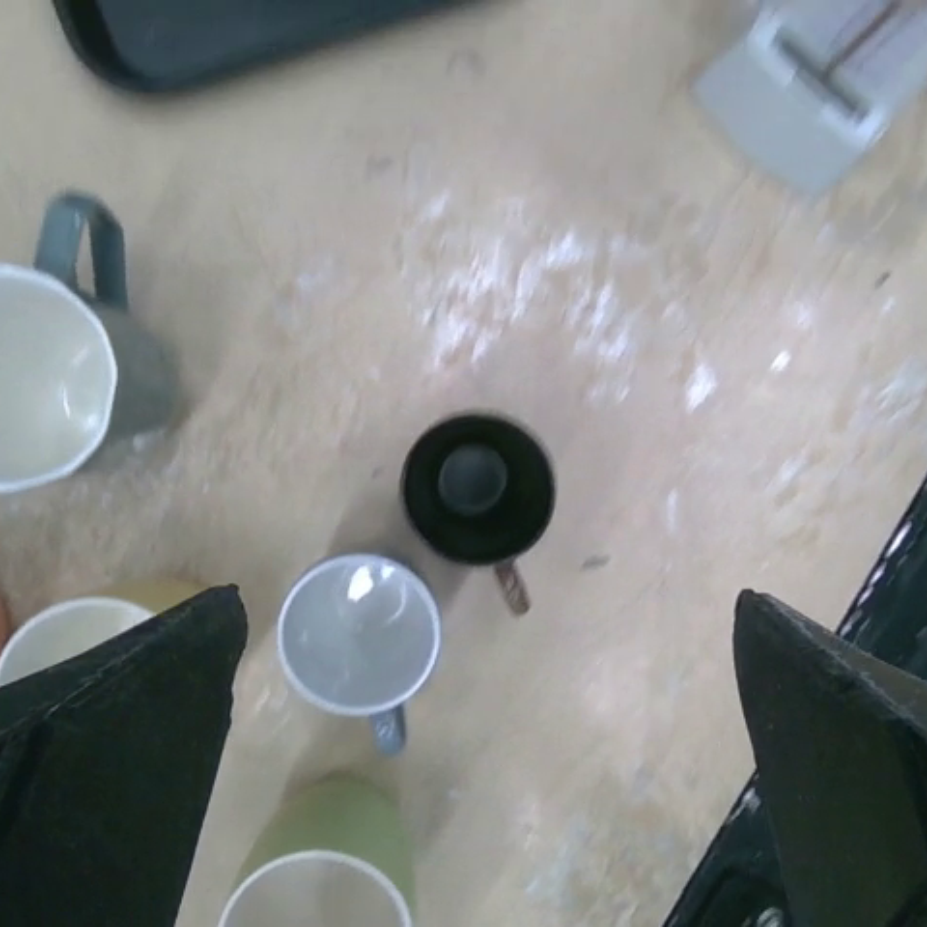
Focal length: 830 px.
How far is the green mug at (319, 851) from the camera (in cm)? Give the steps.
Real size ≈ 7.2 cm
Opposite edges: (252, 851), (410, 851)
Size in the image = 410 - 252 = 158 px
Distance from the camera = focal length · real size / size in the image = 830 · 7.2 / 158 = 37.8 cm
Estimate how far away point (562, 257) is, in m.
0.441
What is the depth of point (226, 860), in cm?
43.8
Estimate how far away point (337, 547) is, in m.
0.436
